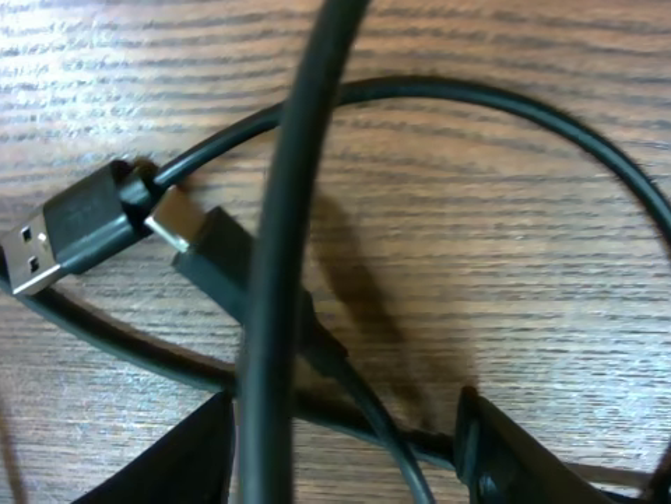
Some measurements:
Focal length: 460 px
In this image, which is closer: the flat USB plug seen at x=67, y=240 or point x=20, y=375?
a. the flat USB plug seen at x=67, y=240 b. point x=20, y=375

a.

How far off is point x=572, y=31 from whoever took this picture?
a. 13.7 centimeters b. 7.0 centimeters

b.

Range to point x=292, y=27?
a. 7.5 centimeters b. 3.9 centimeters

a.

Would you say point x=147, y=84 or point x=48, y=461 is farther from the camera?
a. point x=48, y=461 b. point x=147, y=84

a.

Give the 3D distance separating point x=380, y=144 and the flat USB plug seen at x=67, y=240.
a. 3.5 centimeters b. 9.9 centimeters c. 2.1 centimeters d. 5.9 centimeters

d.

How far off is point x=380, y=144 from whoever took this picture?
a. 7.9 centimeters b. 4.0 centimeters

a.

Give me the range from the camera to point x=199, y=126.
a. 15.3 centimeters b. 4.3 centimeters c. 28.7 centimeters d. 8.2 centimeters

d.

